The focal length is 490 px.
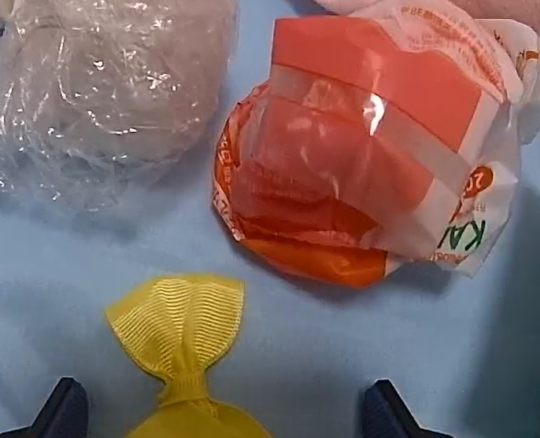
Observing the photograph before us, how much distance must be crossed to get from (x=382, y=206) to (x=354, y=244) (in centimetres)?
1.7

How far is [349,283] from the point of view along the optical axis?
0.110m

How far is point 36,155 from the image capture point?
0.337ft

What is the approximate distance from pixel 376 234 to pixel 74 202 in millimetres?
73

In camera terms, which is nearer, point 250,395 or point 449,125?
point 449,125

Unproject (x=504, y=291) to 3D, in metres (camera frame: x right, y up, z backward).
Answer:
(0.071, -0.020, -0.132)

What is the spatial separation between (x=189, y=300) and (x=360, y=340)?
45mm

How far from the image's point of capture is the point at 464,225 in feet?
0.343

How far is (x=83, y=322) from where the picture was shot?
0.112 metres

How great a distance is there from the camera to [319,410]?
0.365 feet

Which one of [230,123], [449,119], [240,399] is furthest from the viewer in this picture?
[230,123]

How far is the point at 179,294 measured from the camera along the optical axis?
0.116 m

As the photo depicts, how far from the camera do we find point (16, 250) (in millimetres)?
117

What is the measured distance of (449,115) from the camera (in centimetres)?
9.0

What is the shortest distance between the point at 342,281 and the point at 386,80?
0.153 ft

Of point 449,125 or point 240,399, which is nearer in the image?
point 449,125

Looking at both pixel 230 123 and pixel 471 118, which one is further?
pixel 230 123

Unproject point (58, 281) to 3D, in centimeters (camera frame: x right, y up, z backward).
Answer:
(-5.4, -1.5, -11.6)

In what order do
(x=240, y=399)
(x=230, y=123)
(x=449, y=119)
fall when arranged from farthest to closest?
(x=230, y=123) → (x=240, y=399) → (x=449, y=119)

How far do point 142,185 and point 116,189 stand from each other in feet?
0.054

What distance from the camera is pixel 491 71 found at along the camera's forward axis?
94mm

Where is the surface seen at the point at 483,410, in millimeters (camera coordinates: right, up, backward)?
(60, -51, -116)
